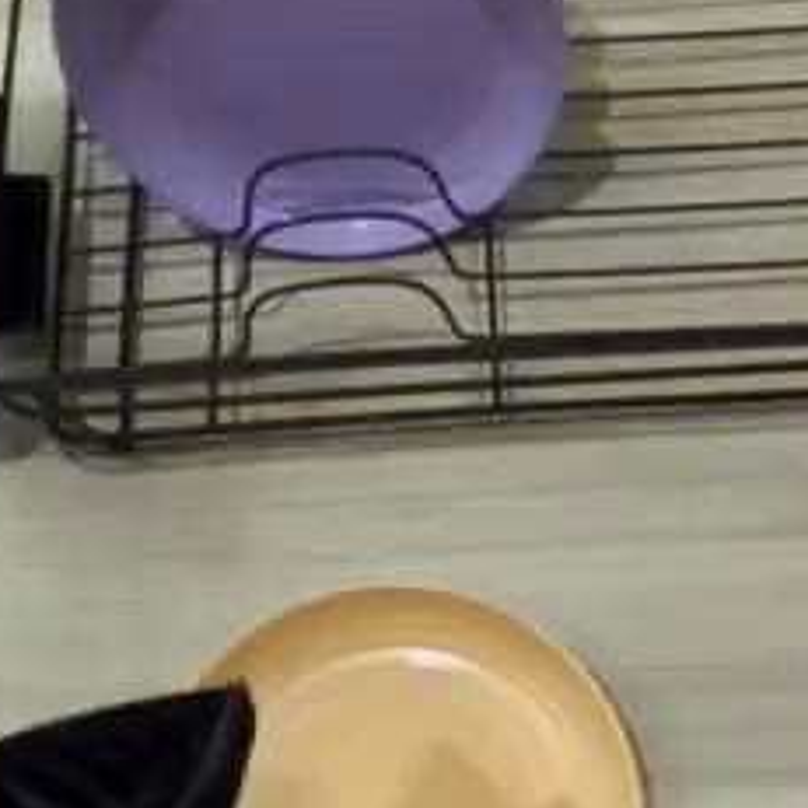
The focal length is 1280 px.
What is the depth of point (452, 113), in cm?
47.7
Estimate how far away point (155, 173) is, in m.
0.484
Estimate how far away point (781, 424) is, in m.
0.496
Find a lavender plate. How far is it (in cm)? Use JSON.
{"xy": [323, 110], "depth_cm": 47.6}
